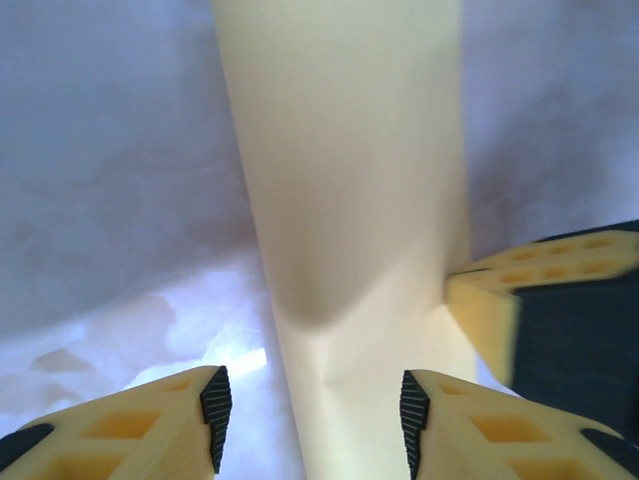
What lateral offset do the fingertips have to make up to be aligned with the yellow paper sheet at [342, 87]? Maybe 8mm to the right.
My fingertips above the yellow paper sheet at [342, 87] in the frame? No.
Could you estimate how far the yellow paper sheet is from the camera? The yellow paper sheet sits about 126mm away.
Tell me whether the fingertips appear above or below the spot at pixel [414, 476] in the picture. In the picture, the fingertips are above the spot at pixel [414, 476].
